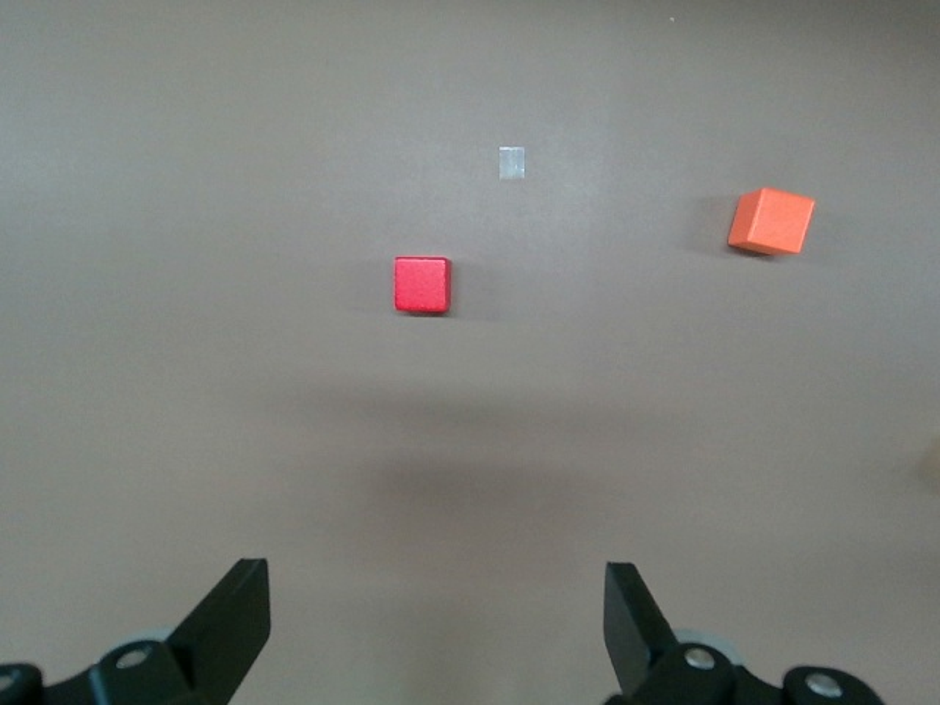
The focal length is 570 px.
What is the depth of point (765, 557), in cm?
60.3
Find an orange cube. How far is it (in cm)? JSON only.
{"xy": [771, 219], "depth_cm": 49.9}
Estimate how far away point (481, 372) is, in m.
0.58
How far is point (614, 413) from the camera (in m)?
0.58
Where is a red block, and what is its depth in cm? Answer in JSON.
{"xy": [422, 278], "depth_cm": 51.9}
